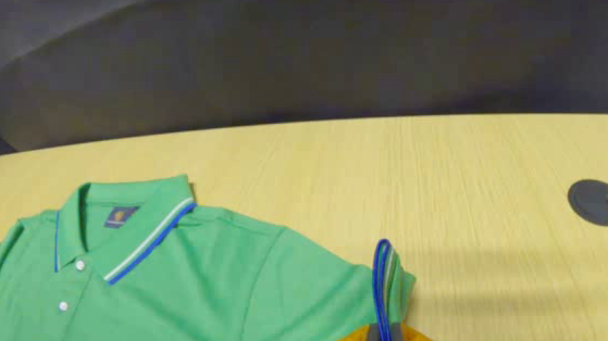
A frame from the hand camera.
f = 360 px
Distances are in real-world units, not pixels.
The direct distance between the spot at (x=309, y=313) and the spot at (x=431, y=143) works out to 0.200 m.
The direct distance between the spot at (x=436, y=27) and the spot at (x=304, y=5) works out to 0.124 m.
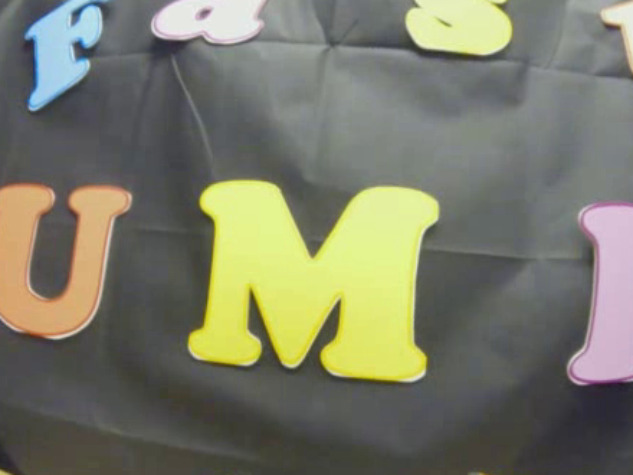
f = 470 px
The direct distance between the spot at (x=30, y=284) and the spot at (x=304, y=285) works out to 0.484 m.
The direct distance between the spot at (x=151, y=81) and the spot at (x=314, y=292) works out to 0.526 m.
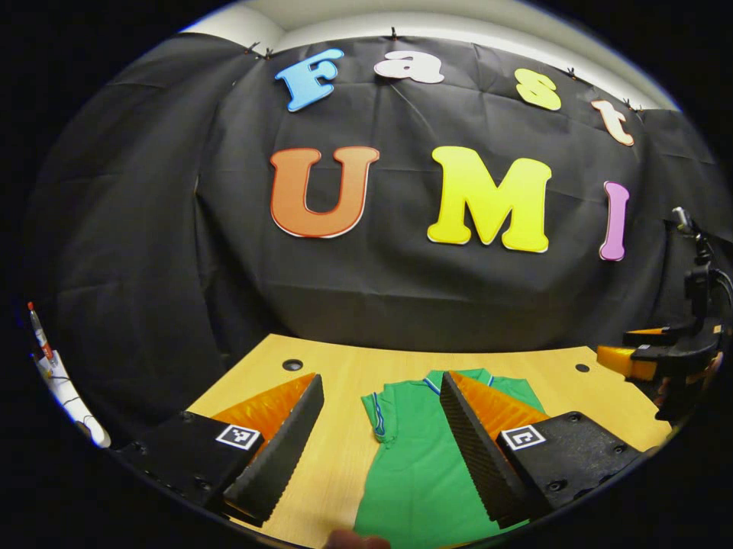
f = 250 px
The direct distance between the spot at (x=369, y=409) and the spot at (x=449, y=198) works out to 0.563 m.
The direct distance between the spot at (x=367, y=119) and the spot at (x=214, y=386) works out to 0.838 m.
